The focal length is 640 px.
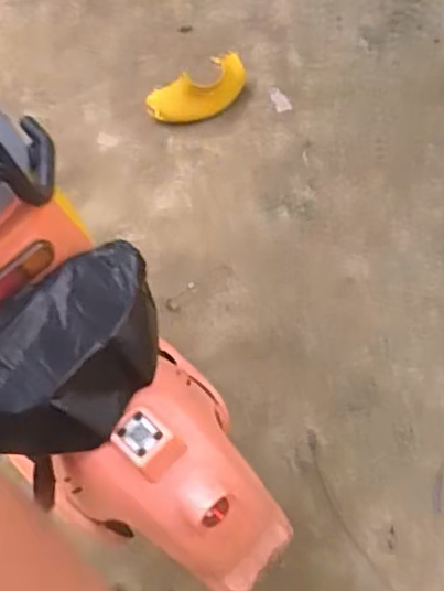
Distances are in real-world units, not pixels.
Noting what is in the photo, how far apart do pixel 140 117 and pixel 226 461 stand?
132.2cm

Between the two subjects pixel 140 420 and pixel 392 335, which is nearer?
pixel 140 420

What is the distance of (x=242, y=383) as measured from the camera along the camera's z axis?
4.145ft

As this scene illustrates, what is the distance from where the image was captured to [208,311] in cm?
139.2

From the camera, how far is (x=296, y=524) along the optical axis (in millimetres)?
1064

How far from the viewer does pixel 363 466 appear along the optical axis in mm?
1128

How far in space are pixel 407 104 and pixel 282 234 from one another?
606mm

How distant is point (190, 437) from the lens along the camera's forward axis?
775mm

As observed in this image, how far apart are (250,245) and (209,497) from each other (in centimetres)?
86.1

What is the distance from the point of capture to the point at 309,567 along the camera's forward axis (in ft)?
3.340

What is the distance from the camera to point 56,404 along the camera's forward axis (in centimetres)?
70.8

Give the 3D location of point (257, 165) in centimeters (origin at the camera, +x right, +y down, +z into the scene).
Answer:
(9.4, -34.0, 169.4)

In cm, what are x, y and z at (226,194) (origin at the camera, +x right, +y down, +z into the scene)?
(1.3, -25.4, 163.4)

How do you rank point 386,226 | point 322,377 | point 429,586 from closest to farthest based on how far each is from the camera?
point 429,586 < point 322,377 < point 386,226

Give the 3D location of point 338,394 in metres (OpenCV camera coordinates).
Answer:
(0.225, 0.190, 1.226)

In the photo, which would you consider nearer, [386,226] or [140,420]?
[140,420]

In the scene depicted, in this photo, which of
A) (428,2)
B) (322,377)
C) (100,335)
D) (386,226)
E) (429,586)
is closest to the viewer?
(100,335)

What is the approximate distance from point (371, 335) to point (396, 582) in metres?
0.492

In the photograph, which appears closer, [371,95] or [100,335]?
[100,335]

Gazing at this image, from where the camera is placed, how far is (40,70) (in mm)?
2038

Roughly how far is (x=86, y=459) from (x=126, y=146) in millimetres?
1222

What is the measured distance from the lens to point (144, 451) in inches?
28.87

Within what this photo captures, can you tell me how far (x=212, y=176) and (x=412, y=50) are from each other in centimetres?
76.5
